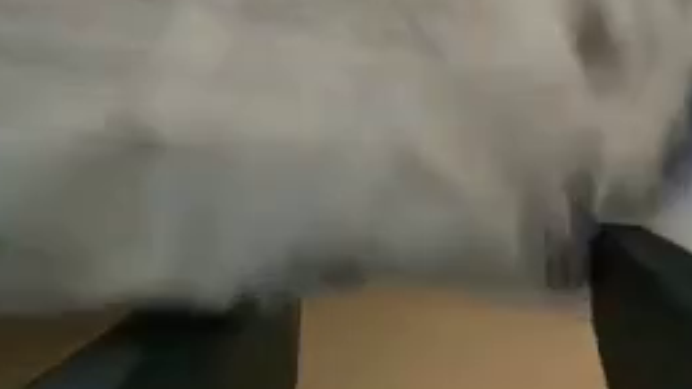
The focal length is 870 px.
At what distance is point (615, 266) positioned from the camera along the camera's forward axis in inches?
3.85

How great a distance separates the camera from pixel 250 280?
8.7 centimetres

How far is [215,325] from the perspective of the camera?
77 millimetres

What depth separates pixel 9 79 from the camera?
76 millimetres
